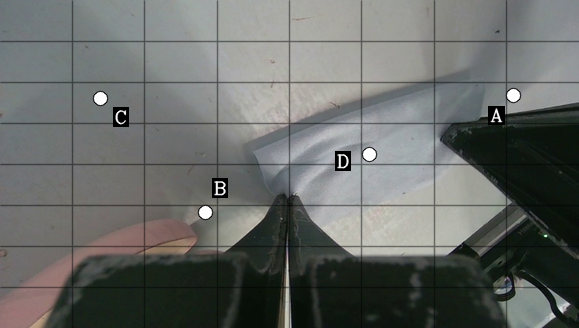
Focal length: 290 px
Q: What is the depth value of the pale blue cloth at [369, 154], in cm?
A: Approximately 16.1 cm.
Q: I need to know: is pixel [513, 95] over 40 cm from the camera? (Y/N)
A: N.
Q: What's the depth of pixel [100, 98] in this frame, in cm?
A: About 9.7 cm from the camera.
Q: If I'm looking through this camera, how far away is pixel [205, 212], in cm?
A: I'd estimate 13.6 cm.
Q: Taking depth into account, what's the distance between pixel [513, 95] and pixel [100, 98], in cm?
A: roughly 23.1 cm
